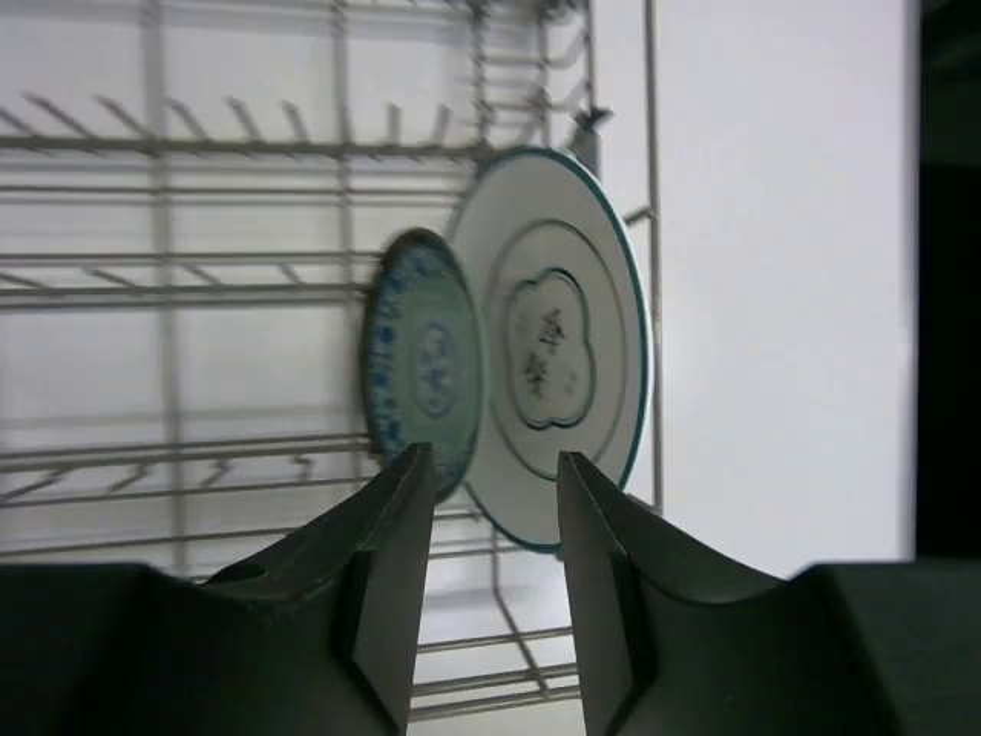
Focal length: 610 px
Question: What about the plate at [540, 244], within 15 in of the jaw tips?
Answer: yes

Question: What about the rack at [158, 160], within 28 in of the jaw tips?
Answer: yes

